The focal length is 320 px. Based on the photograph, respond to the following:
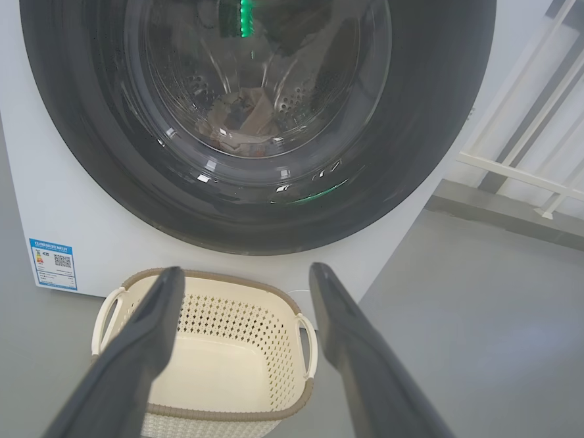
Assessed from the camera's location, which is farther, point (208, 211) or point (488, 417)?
point (488, 417)

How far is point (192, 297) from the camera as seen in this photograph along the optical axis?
20.22 inches

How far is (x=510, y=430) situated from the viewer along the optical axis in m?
0.626

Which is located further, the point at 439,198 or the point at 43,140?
the point at 439,198

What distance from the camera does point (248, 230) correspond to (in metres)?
0.424

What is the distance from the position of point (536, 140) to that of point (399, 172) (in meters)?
1.319

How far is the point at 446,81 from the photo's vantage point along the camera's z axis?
0.346 meters

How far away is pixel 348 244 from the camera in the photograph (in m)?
0.513

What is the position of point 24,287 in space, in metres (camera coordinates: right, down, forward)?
(-0.479, 0.125, 0.514)

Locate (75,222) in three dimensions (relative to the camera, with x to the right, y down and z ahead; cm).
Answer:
(-31.7, 0.6, 43.5)

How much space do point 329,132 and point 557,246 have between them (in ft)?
5.127

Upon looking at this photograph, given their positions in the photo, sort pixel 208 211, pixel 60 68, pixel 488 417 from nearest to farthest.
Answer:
pixel 60 68
pixel 208 211
pixel 488 417

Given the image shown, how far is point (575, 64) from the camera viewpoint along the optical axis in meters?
1.189

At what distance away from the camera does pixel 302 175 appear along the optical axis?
0.429m

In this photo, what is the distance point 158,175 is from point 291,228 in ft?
0.602

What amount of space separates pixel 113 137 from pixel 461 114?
1.266 feet

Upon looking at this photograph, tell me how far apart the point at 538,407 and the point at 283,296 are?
614mm

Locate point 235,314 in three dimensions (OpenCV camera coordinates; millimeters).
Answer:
(-99, 167, 549)

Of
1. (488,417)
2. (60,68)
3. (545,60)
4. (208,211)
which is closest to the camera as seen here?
(60,68)

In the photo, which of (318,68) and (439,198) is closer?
(318,68)

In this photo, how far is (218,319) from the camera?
0.550 metres

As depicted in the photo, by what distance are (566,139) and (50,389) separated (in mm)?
1797

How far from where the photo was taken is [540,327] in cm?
94.6
